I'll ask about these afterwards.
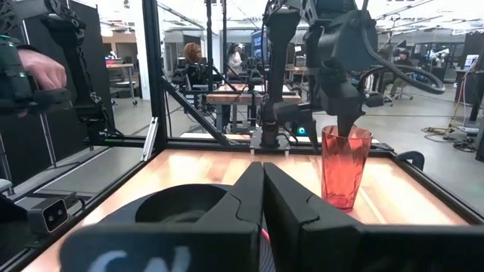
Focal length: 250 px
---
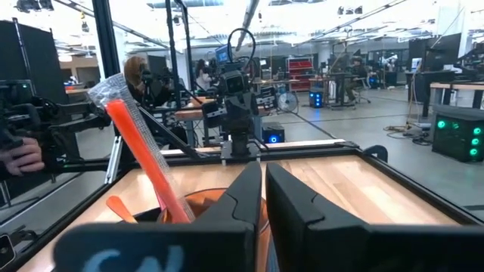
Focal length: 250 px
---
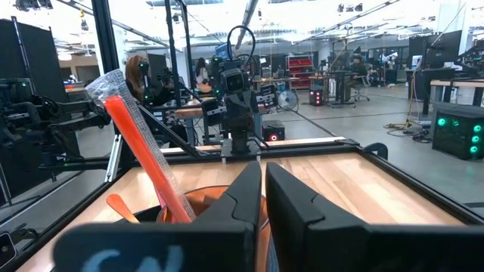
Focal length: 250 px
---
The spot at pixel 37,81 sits 2.56 metres from the camera.
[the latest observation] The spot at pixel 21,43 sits 2.37 metres from the camera.
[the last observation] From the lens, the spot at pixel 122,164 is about 0.76 metres away.
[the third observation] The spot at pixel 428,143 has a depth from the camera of 3.12 metres.
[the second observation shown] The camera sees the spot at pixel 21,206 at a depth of 2.20 metres.
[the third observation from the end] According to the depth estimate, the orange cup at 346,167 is 0.48 metres from the camera.
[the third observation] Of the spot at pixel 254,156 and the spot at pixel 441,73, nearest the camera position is the spot at pixel 254,156.
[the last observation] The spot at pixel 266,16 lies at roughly 4.73 metres from the camera.
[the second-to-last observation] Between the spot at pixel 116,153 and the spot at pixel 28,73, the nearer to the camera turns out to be the spot at pixel 116,153.
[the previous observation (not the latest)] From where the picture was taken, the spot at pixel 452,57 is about 3.15 metres away.
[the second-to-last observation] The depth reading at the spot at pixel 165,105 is 2.18 metres.
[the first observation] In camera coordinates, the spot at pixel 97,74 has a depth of 3.02 metres.
